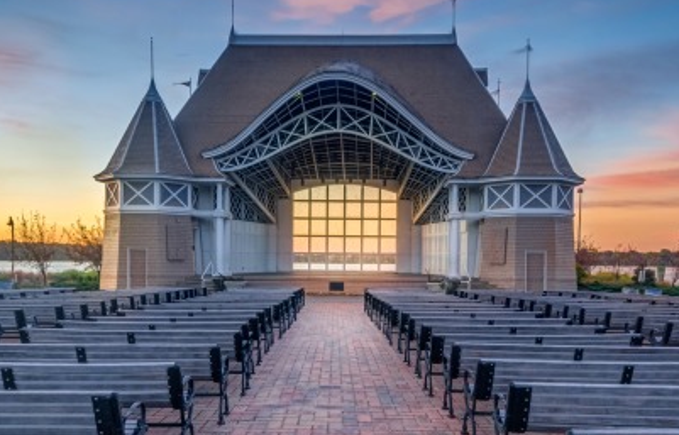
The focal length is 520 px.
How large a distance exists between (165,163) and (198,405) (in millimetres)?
20768

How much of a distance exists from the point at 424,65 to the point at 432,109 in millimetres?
4467

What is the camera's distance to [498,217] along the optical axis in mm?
24968

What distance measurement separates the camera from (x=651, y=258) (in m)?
54.6

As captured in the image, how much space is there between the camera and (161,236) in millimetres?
24582

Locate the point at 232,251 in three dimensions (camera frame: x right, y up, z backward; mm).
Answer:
(-5839, -1918, -28428)

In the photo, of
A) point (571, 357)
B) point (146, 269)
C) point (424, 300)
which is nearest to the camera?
point (571, 357)

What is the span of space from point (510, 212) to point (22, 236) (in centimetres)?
3749

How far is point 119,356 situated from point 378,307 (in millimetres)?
10243

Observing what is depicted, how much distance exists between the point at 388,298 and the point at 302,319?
3.65 meters

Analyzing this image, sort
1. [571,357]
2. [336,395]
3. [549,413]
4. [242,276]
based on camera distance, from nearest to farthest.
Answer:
[549,413]
[571,357]
[336,395]
[242,276]

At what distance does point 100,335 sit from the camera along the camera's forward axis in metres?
6.65

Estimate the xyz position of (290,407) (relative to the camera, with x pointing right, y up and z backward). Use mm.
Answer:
(-621, -2393, -6375)

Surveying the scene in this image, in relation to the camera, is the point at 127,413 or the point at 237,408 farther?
the point at 237,408

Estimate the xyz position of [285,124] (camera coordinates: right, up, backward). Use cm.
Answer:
(-258, 432, -2521)

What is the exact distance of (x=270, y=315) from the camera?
34.8 ft

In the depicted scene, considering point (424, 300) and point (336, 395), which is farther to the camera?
point (424, 300)

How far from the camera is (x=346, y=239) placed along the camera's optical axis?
118 feet

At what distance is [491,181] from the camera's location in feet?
82.6

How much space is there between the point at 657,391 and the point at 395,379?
15.0 ft

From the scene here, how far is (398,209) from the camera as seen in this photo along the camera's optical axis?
3603 cm

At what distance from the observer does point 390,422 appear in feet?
19.0

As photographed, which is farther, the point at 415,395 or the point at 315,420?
the point at 415,395
